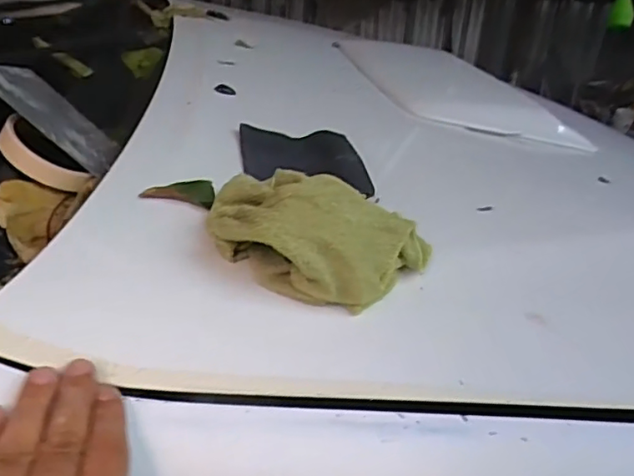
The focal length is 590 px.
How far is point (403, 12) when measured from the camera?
231.4 cm

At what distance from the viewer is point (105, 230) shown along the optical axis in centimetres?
40.0

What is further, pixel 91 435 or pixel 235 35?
pixel 235 35

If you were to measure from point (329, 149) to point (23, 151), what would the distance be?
0.892 ft

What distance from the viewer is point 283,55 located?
0.926m

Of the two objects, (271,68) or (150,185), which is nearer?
(150,185)

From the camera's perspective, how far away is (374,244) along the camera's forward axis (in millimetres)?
403

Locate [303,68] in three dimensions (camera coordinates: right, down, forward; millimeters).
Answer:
(-21, -254, 884)

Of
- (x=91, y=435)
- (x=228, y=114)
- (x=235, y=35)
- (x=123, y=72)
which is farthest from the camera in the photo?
(x=235, y=35)

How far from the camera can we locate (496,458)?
1.164 feet

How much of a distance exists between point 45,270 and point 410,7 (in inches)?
87.57

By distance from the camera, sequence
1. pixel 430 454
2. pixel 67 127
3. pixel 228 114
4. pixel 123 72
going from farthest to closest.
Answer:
pixel 123 72
pixel 228 114
pixel 67 127
pixel 430 454

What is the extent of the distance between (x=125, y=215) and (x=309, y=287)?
5.58 inches

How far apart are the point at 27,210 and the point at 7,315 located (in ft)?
0.518

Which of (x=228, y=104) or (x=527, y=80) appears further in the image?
(x=527, y=80)

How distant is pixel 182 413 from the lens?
1.015 ft

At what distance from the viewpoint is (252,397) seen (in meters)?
0.328

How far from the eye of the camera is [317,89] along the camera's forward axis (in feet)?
2.636

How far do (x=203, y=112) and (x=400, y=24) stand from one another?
1915mm

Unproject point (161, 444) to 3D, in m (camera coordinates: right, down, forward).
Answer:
(-0.078, 0.104, 0.298)

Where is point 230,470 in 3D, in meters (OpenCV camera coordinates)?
(-0.045, 0.121, 0.308)

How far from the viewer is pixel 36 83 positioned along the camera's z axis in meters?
0.556

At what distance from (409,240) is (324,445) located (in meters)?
0.169
